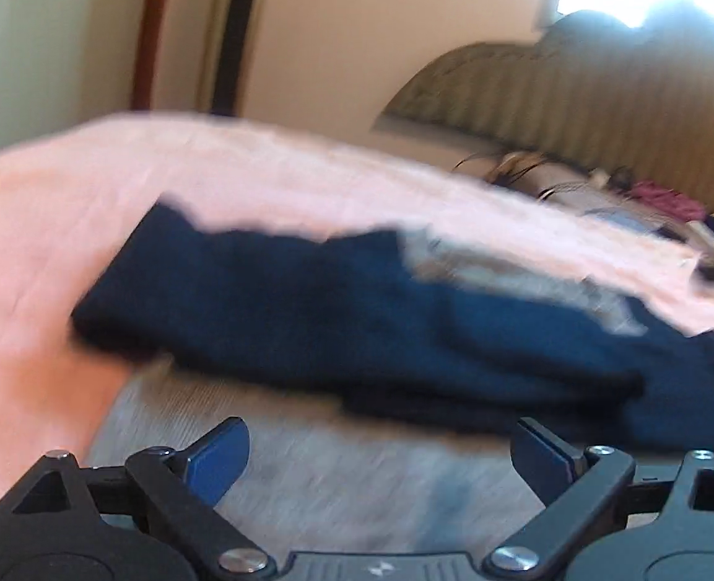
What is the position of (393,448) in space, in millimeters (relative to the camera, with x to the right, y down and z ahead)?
(14, 61, 172)

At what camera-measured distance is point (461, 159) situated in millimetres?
1345

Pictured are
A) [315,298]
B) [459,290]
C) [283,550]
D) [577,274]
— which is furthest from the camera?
[577,274]

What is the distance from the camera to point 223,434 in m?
0.119

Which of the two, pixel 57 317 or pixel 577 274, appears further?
pixel 577 274

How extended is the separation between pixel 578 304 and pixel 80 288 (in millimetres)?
346

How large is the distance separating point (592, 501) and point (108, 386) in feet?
0.570

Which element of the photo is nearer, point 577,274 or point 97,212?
point 97,212

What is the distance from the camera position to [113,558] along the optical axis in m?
0.054

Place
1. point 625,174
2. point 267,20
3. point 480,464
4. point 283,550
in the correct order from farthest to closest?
1. point 625,174
2. point 267,20
3. point 480,464
4. point 283,550

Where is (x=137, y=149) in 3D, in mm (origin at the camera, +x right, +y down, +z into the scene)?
(-232, -149, 436)

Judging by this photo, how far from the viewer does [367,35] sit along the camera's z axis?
46.37 inches

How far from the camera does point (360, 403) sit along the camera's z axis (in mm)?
182

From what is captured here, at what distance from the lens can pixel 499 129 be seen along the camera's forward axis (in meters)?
1.286

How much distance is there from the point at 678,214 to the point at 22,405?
1.537 meters

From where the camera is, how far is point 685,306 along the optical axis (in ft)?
1.360

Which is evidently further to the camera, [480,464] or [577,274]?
[577,274]

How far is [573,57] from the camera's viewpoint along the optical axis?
116.7 centimetres

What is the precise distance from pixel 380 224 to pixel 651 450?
0.275m

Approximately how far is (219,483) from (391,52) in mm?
1318

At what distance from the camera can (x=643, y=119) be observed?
4.063ft

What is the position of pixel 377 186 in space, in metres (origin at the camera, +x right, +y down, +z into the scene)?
(0.021, -0.111, 0.488)

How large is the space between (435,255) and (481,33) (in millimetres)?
1159
